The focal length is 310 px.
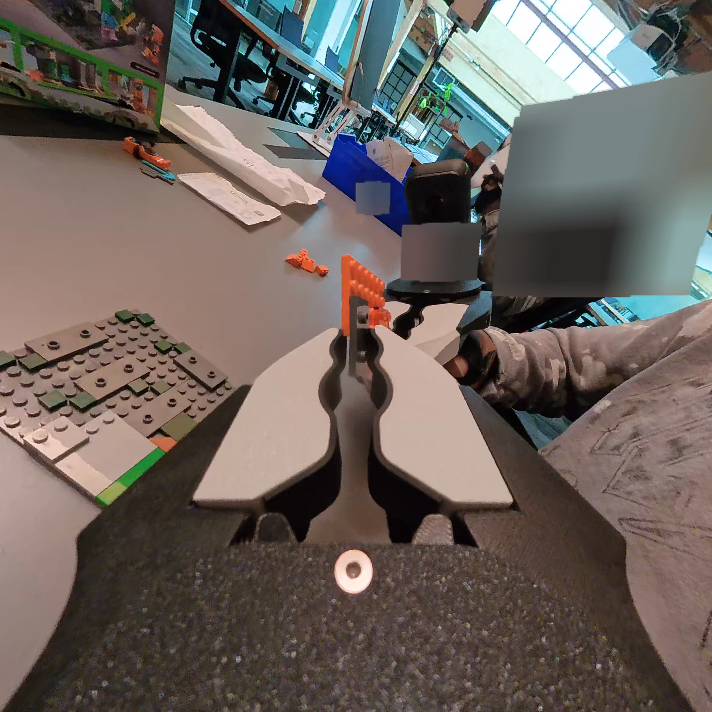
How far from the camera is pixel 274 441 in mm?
76

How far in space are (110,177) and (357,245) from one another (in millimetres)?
356

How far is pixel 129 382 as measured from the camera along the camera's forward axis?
0.18m

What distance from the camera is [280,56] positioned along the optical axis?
259.3 cm

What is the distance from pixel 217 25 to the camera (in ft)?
8.38

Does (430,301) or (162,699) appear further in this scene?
(430,301)

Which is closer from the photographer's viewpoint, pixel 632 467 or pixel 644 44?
pixel 632 467

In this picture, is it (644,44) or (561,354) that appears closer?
(561,354)

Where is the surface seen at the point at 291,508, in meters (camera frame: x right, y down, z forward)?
(-0.014, 0.033, 0.067)

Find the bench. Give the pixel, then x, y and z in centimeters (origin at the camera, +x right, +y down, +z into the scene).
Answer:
(107,232), at (-20.3, -10.1, 25.7)

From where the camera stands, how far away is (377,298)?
0.15 meters

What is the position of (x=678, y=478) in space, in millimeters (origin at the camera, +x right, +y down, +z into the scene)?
(209, 79, 201)

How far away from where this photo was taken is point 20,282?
0.19 metres

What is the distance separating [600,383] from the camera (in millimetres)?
354

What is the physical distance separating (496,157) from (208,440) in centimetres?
124.1

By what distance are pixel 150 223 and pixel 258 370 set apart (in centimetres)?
18.4

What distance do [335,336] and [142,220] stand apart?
0.922 feet

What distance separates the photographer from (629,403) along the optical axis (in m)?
0.28

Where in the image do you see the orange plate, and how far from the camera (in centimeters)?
(359, 293), 13.0 centimeters
